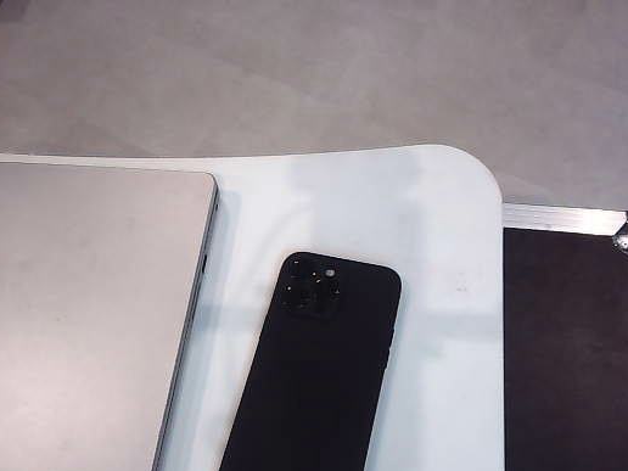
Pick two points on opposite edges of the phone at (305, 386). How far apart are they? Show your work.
Real span ≈ 7.7 cm
Opposite edges: (249, 373), (376, 404)
Span in the image = √((376 - 249)² + (404 - 373)²) = 131 px
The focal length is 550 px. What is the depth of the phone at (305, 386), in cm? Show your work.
Distance from the camera = focal length × real span / span in the image = 550 × 7.7 / 131 = 32.3 cm
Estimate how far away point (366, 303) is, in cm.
34.8
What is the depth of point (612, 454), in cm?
46.7
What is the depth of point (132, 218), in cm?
37.8
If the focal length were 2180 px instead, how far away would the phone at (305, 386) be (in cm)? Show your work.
Distance from the camera = focal length × real span / span in the image = 2180 × 7.7 / 131 = 128.1 cm
